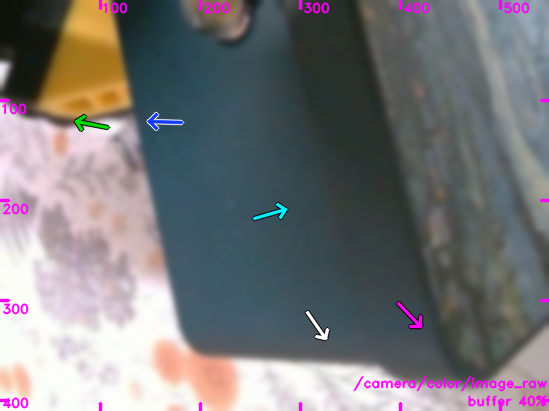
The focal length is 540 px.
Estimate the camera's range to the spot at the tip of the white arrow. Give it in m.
0.109 meters.

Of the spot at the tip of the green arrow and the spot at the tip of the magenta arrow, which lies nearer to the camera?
The spot at the tip of the magenta arrow.

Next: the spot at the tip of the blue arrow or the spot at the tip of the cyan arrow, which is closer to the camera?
The spot at the tip of the cyan arrow.

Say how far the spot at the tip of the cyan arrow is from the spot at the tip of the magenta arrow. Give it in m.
0.034 meters.

